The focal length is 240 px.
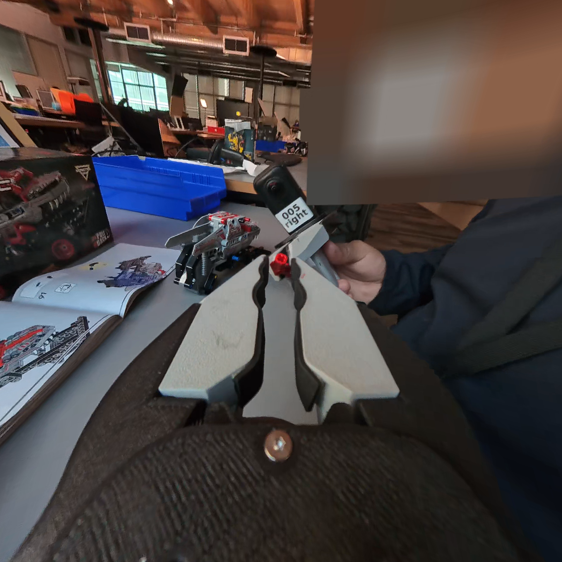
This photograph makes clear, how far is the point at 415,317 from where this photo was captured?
0.258m

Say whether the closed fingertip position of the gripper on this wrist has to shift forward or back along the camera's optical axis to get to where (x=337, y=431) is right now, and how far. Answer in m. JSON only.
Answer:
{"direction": "back", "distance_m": 0.100}

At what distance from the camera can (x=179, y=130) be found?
10.312ft

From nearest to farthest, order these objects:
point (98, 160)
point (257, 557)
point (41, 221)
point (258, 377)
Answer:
point (257, 557) < point (258, 377) < point (41, 221) < point (98, 160)

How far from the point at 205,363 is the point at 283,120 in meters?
5.488

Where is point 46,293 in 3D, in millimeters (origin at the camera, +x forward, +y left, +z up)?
(269, 267, -14)

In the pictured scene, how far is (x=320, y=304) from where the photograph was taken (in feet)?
0.311

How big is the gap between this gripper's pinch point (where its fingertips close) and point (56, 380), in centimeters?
21.0

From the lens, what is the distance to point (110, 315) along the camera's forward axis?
250mm

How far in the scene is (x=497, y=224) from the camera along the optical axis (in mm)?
219

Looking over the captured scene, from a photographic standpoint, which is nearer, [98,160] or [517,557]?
[517,557]

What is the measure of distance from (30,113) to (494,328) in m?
5.653

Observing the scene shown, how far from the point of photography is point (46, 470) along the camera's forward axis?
0.148m

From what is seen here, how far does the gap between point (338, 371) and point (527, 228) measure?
22.5 centimetres

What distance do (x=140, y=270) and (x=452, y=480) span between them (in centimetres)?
40.0

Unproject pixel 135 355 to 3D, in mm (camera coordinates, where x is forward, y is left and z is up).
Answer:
(228, 141, -72)

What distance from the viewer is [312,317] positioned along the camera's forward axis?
0.089 meters

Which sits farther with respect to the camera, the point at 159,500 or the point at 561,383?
the point at 561,383

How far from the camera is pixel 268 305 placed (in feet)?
1.049

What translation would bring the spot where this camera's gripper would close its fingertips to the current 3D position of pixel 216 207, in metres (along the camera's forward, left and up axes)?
(0.547, 0.190, 0.204)

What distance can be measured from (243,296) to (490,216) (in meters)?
0.276

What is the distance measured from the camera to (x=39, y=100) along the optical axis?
165.57 inches

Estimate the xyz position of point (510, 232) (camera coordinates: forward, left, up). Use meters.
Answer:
(0.201, -0.195, 0.042)

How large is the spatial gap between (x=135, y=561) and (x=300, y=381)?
0.049 meters

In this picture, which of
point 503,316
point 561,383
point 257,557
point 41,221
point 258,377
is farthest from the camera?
point 41,221

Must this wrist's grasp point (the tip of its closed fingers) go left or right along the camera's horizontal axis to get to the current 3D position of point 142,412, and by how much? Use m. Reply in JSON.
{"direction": "left", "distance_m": 0.034}

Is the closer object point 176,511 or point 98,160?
point 176,511
